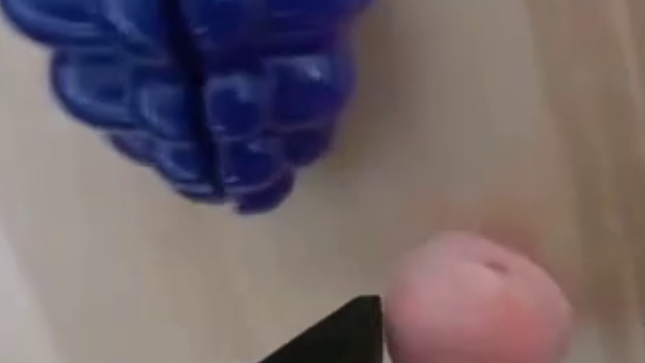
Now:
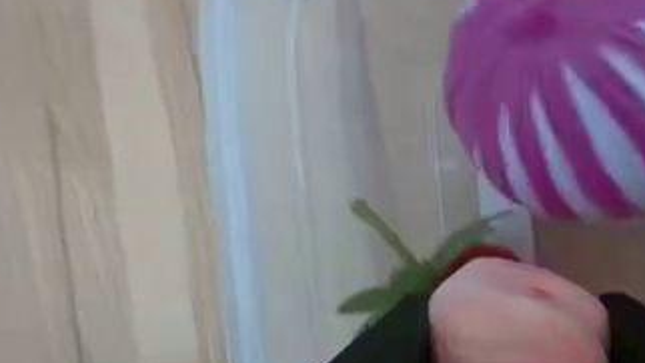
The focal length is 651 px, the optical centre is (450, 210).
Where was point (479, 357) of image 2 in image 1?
moved
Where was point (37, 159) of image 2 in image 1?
out of view
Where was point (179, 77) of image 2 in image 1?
out of view
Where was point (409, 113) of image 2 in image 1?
out of view
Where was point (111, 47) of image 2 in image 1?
out of view
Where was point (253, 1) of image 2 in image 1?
out of view
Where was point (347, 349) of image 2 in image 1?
on the gripper
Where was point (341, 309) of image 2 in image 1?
out of view
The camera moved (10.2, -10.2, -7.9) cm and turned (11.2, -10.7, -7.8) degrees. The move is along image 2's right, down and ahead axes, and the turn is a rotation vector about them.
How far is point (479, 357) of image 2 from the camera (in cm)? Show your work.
In image 1: it moved, so can't triangulate
Estimated depth ≈ 8.8 cm
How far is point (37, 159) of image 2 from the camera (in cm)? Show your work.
In image 1: out of view, so can't triangulate
Estimated depth ≈ 21.5 cm
